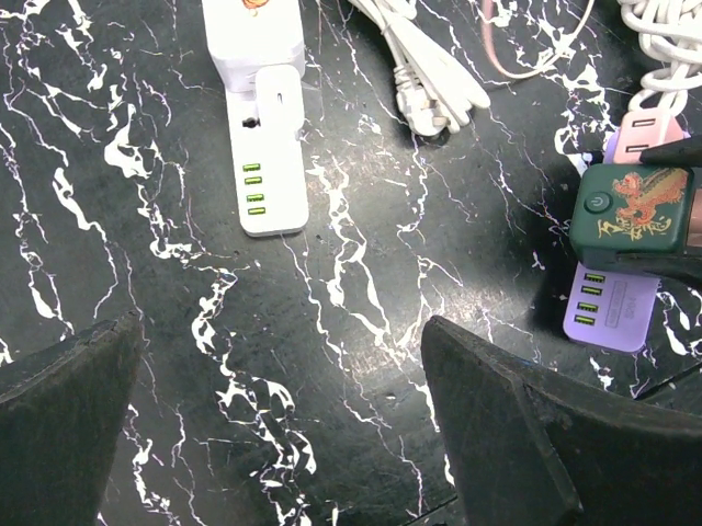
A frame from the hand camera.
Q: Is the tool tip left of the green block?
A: yes
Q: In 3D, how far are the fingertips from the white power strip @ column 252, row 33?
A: 0.202 metres
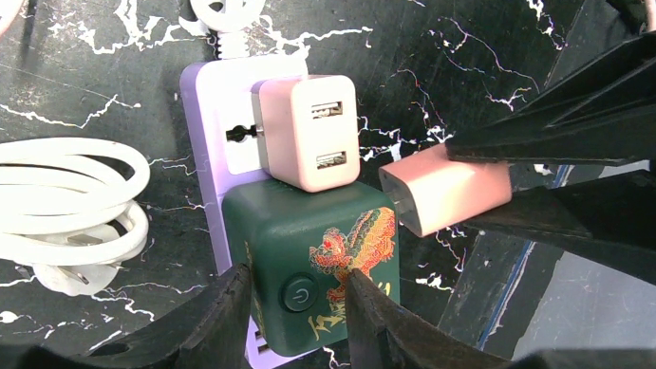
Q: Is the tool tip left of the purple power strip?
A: no
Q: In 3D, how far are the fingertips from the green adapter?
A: 0.019 metres
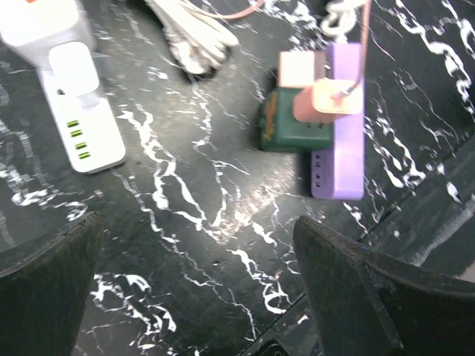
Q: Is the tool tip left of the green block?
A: yes
